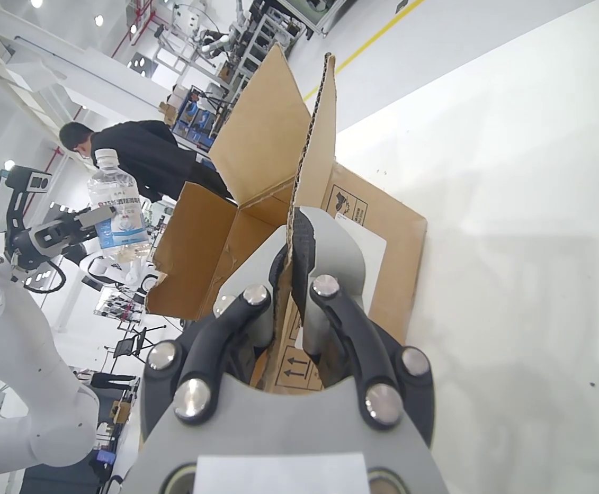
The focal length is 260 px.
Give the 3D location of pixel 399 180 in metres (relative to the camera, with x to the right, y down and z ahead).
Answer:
(0.150, -0.100, 0.383)

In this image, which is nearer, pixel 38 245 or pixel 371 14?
pixel 38 245

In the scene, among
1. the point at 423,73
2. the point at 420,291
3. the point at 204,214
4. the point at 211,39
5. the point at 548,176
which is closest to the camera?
the point at 548,176

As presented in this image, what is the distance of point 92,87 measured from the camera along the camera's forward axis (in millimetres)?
3739

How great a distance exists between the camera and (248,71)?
13.617 feet

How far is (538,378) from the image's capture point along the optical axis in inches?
7.40

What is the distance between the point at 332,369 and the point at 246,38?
5.418m

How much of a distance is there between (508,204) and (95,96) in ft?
18.314

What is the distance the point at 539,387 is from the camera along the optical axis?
0.608 ft

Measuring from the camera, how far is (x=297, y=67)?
12.375ft

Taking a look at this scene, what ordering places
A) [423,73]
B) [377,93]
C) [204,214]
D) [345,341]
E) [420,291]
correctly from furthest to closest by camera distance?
[377,93], [423,73], [204,214], [420,291], [345,341]

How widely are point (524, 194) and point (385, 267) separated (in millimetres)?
156

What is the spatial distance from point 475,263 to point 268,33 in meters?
5.701

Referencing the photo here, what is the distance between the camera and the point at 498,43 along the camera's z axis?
3.252ft

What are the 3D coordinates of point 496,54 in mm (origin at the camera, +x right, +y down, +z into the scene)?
(258, -250, 298)

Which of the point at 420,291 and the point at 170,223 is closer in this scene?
the point at 420,291

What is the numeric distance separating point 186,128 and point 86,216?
15.912ft

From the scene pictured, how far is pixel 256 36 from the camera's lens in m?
3.973

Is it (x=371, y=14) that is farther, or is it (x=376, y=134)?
(x=371, y=14)

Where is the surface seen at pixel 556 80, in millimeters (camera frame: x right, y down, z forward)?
(266, -170, 230)

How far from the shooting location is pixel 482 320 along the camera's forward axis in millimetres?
235

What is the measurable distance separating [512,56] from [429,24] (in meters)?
1.723

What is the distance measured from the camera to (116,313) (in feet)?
13.724
